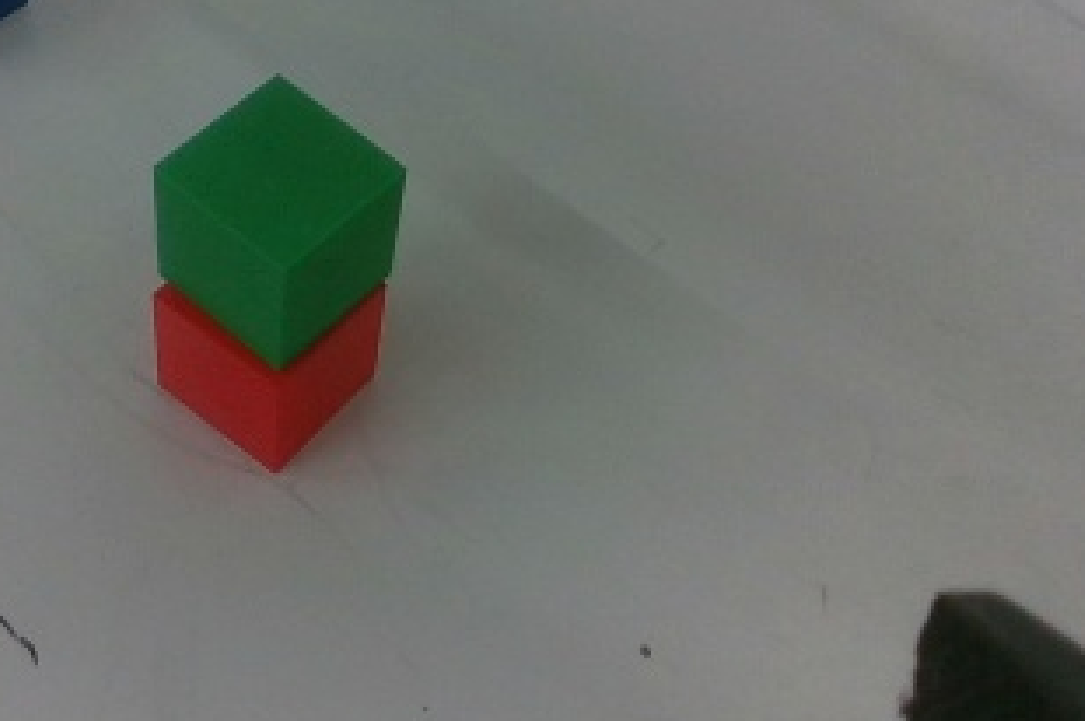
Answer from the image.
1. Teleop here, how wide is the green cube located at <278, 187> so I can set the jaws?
6.6 cm wide.
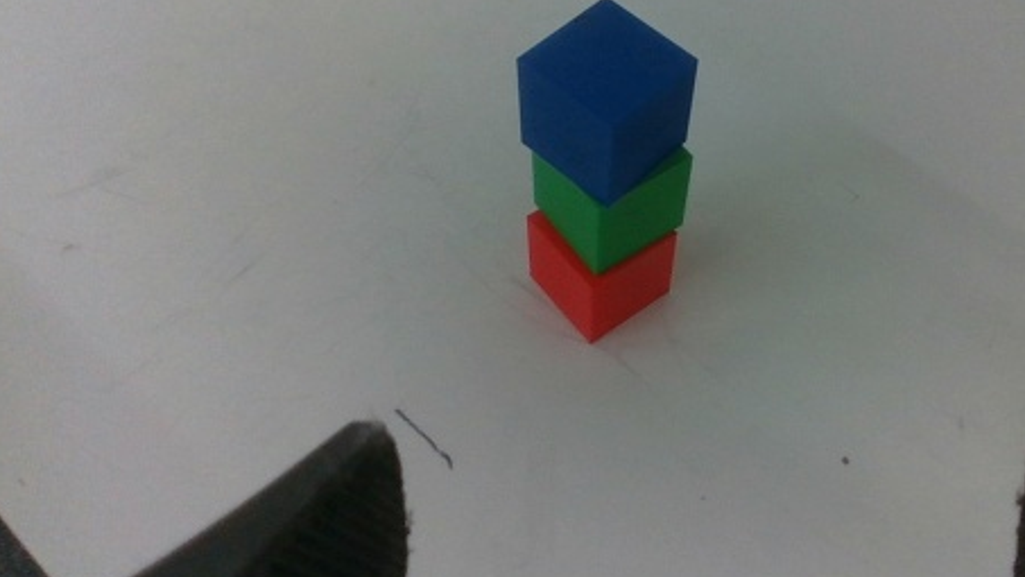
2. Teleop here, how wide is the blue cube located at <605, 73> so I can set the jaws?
6.9 cm wide.
